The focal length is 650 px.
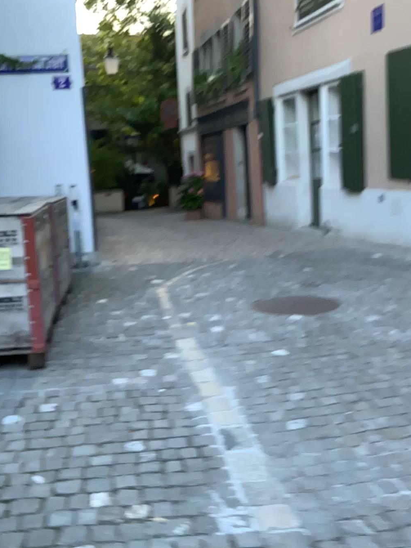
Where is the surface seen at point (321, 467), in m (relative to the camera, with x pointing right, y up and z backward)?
(0.46, -0.76, -2.62)

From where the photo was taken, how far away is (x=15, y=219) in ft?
12.6

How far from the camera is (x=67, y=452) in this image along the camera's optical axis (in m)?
2.81

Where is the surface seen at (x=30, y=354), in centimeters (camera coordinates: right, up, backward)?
(-107, -49, -399)

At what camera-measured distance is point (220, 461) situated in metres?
2.71

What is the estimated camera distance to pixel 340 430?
2.93m

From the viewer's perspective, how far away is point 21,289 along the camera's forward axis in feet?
12.7

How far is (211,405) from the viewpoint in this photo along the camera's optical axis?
3.28 meters

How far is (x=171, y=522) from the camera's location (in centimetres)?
227

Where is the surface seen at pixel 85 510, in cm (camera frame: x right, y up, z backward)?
(-43, -85, -236)

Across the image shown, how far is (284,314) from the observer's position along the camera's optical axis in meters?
4.86

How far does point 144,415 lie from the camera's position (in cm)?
319
